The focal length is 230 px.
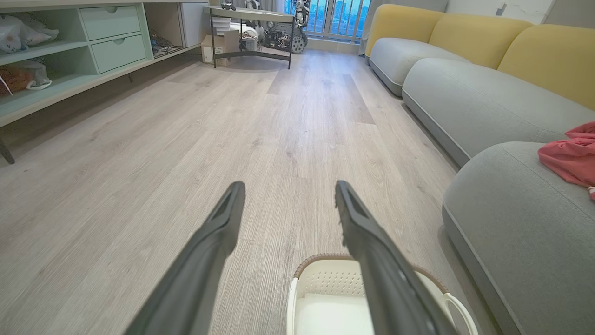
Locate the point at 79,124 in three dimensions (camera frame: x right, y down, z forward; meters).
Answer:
(-1.048, -0.172, 1.065)

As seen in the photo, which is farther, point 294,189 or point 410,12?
point 410,12

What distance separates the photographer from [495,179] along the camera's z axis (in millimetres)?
509

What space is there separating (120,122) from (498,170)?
4.887 feet

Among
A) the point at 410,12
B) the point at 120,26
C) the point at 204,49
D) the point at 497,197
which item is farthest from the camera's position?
the point at 410,12

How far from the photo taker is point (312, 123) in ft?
4.28

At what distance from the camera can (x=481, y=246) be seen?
1.672 feet

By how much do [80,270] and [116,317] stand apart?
17.3 centimetres

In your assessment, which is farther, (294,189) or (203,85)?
(203,85)

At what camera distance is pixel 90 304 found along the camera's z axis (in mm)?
468

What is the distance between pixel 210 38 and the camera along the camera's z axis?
2.04 metres

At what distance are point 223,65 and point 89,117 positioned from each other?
1250mm

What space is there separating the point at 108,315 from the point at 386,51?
8.038 feet

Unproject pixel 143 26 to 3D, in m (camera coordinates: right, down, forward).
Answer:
(-0.887, -0.781, 1.292)

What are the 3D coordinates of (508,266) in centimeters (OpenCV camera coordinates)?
(43.2, 21.6, 43.7)

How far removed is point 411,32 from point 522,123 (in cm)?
226.5

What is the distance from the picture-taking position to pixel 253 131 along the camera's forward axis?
1160 mm

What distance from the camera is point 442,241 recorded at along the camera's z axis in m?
0.70

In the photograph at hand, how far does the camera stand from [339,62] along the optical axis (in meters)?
2.75

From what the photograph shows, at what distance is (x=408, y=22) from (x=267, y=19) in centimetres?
162.3

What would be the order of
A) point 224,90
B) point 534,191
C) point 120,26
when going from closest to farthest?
point 534,191, point 120,26, point 224,90

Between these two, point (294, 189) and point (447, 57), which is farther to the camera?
point (447, 57)

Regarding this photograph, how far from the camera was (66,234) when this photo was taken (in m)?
0.60
